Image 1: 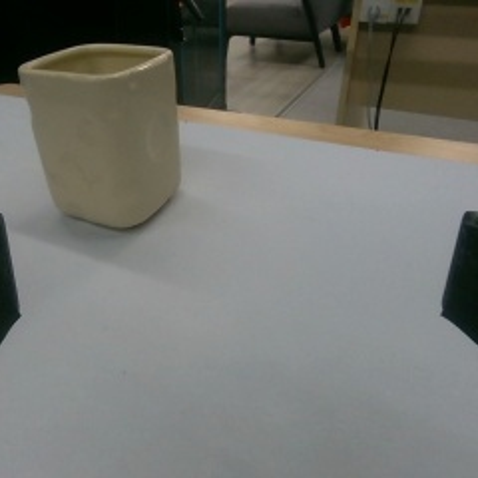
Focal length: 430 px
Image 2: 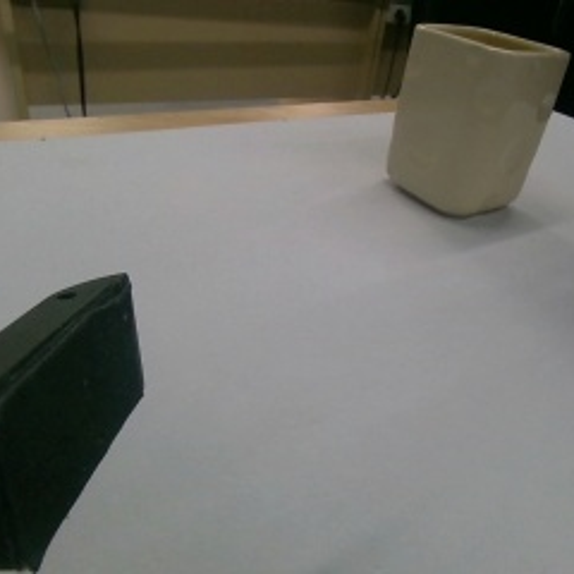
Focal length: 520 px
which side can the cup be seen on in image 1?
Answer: left
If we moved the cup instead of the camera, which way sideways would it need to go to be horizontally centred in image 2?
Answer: left
